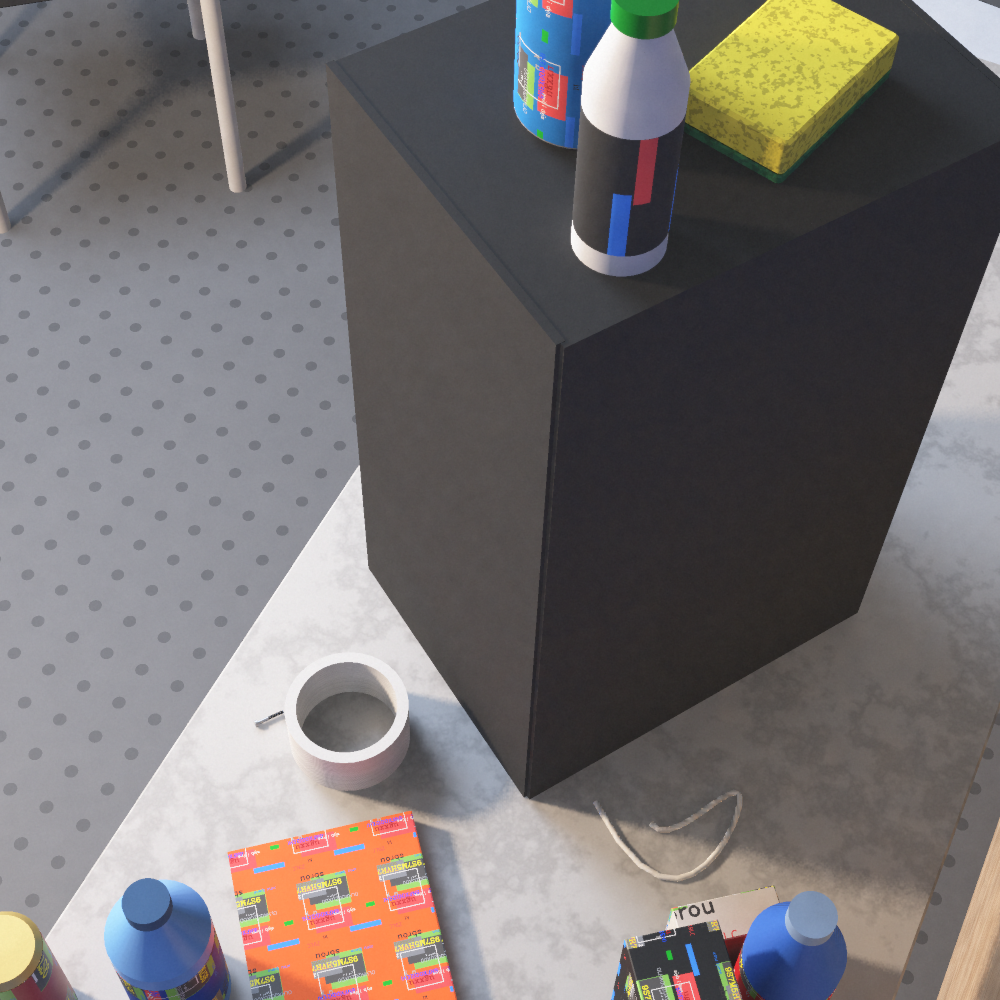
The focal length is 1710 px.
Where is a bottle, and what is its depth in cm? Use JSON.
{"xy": [793, 951], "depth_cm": 104.8}
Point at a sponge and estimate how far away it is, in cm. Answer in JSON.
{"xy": [786, 82], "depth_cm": 91.7}
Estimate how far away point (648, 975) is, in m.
1.03
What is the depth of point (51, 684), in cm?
226.8
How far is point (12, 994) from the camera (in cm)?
107.8
